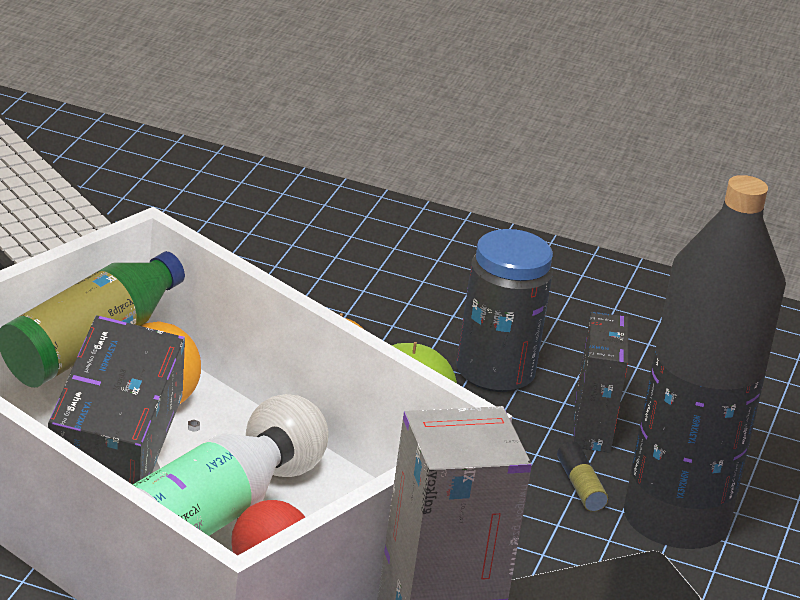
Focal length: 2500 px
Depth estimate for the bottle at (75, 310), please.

I'd say 2.00 meters.

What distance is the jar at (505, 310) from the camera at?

Roughly 2.11 meters from the viewpoint.

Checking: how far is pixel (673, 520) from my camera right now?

Pixel (673, 520) sits about 1.99 meters away.

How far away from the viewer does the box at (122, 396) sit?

1.90 meters from the camera.

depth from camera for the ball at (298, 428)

It's about 1.98 meters away.

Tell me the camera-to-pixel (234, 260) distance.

2.07 meters.

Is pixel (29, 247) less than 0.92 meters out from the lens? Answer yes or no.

No

